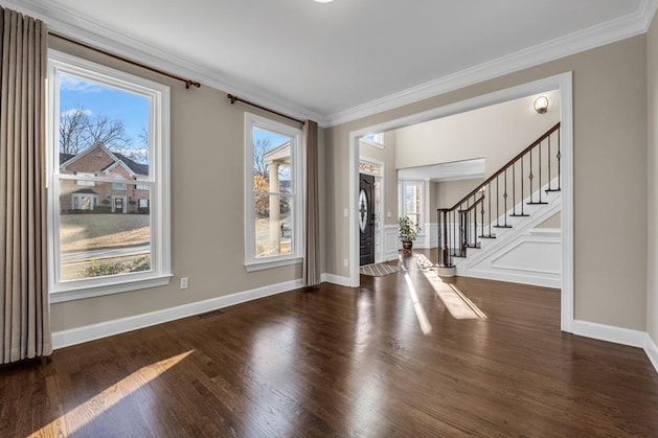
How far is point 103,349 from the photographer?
2431mm

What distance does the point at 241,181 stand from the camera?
376cm

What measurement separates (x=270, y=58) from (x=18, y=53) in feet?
6.52

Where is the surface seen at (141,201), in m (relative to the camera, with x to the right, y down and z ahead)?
(-1.92, -0.18, 2.98)

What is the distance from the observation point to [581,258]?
2.71 m

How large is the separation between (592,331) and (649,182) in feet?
4.42

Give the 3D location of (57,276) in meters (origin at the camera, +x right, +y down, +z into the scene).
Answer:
(-2.30, 0.49, 2.45)

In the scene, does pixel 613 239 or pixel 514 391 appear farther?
pixel 613 239

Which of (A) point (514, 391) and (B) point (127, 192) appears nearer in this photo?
(A) point (514, 391)

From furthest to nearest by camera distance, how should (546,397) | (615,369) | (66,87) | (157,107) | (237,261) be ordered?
(237,261)
(157,107)
(66,87)
(615,369)
(546,397)

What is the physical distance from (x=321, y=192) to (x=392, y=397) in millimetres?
3572

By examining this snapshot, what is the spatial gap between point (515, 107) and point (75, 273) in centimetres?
729

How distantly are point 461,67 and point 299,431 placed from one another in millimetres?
3707

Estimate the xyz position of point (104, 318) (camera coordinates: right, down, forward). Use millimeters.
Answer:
(-2070, 913, 2677)

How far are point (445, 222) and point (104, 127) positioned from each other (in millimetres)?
5210

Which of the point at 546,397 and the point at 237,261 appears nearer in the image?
the point at 546,397

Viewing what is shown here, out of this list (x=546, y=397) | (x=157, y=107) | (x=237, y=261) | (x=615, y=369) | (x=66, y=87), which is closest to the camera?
(x=546, y=397)

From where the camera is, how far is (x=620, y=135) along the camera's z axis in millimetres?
2529

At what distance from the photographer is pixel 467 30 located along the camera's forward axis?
265 cm

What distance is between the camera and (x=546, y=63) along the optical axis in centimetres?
291

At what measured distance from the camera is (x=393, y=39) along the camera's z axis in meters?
2.76

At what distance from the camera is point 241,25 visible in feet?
8.36

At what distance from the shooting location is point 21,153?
2.16 m
